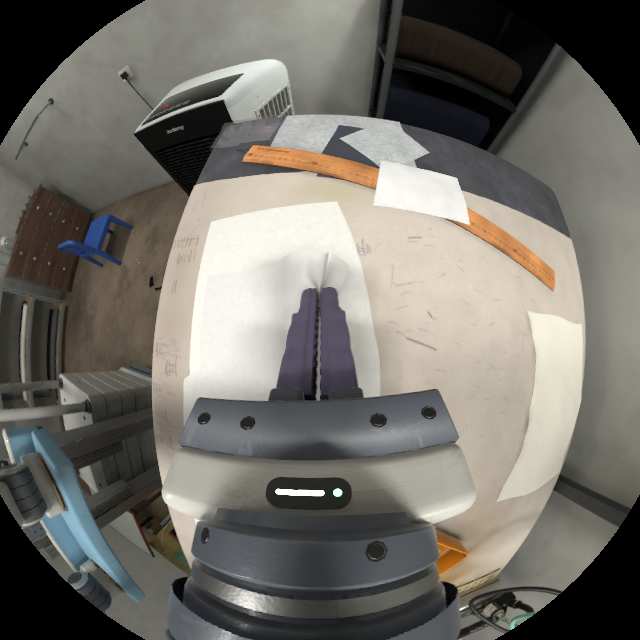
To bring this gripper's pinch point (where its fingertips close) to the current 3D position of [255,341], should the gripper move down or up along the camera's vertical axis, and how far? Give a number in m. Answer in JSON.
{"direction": "down", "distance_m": 0.039}

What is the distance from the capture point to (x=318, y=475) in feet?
0.137

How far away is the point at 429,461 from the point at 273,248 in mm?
231

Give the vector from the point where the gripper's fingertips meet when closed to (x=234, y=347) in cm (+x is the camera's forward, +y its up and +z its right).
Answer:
(4.9, -4.6, -9.0)

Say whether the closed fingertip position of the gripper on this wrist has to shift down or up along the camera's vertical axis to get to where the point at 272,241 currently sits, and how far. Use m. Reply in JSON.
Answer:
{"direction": "up", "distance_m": 0.070}

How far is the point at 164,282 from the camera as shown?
0.232 meters

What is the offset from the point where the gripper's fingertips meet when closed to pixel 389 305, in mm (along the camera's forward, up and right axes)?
(48, -2, 70)

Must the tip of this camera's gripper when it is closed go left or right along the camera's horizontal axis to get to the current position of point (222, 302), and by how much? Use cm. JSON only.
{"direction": "left", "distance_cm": 10.6}

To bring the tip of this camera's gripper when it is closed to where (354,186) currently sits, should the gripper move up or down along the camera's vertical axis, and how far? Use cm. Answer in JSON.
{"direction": "up", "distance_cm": 14.7}

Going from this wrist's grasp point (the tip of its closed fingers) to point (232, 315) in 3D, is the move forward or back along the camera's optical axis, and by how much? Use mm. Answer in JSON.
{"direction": "forward", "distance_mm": 54}

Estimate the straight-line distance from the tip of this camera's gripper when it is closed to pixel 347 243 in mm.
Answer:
91

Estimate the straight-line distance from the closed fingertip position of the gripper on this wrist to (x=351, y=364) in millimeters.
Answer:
87

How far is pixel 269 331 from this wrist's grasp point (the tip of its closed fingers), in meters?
0.075

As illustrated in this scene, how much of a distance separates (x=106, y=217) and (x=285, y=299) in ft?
5.968

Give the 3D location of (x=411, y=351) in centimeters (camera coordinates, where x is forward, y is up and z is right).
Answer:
(20.8, -3.2, 9.3)

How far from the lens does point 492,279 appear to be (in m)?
0.212

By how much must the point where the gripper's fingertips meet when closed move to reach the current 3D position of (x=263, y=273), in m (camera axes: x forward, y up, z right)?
(0.053, 0.032, -0.059)

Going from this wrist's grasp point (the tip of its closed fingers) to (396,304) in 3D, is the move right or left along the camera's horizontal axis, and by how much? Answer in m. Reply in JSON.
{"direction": "right", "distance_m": 0.078}

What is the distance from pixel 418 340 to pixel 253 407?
0.628ft

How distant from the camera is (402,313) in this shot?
21.3 centimetres
